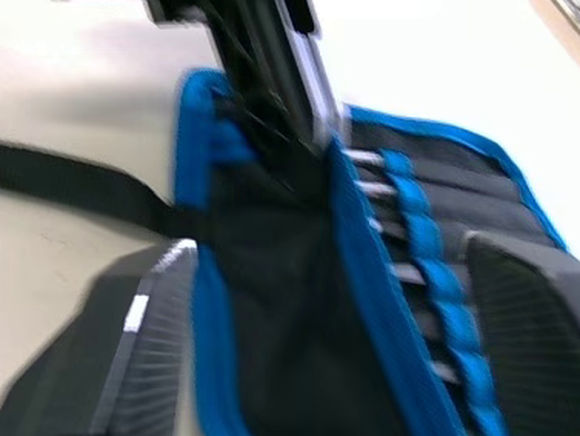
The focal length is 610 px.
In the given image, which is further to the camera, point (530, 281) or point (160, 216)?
point (160, 216)

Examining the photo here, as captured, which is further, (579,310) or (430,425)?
(430,425)

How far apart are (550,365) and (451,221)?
145 mm

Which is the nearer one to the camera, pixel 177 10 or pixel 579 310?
pixel 579 310

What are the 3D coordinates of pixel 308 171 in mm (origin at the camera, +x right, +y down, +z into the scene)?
(6, -14, 186)

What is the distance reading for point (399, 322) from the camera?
0.163m

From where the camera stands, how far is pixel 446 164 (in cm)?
24.2

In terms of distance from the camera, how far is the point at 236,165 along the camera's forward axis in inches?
7.46

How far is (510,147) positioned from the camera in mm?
286

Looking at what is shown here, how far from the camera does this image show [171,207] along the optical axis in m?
0.176

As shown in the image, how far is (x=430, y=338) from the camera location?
0.175 m

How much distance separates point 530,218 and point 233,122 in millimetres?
124

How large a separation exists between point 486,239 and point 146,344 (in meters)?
0.055

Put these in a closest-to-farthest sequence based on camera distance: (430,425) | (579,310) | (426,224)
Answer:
(579,310), (430,425), (426,224)

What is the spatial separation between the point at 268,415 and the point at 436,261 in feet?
0.260

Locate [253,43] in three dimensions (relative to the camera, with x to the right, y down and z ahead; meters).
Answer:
(-0.011, -0.052, 0.179)

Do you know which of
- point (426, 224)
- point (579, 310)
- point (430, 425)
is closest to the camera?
point (579, 310)

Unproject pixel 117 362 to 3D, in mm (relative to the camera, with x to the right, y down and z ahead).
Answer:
(-18, 15, 62)

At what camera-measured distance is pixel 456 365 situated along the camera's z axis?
0.559 feet

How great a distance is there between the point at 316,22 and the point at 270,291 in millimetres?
84

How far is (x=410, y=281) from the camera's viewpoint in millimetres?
186

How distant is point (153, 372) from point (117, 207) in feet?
0.352

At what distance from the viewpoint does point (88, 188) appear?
170mm
